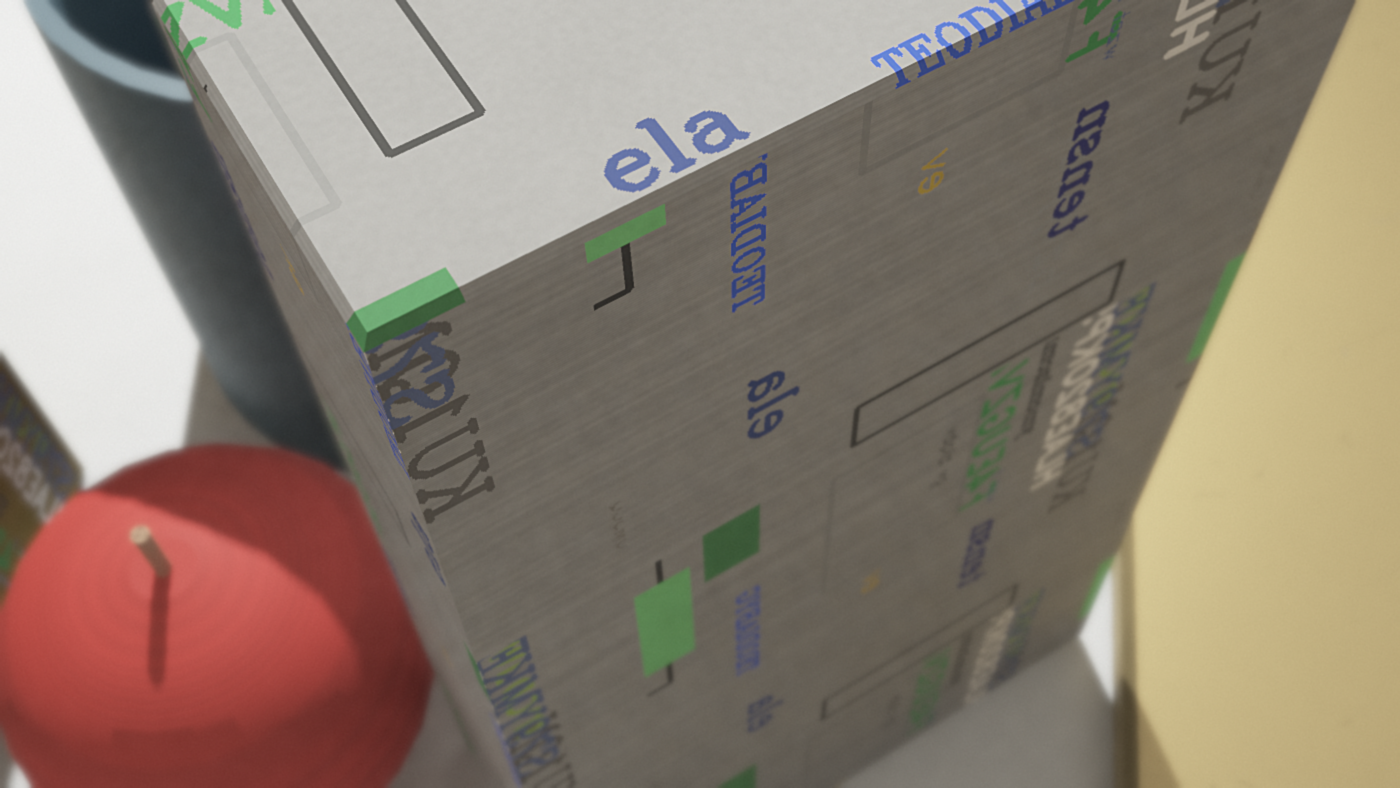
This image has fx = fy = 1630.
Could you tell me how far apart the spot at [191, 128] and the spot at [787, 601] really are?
10.0 cm.
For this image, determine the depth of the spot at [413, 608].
20.8 cm.
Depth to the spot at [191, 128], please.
21.4 cm.
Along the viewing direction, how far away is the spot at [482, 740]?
21.1 cm.
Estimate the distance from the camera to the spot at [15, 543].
27.2 cm.
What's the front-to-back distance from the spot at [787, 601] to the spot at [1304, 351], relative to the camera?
10.2 cm.
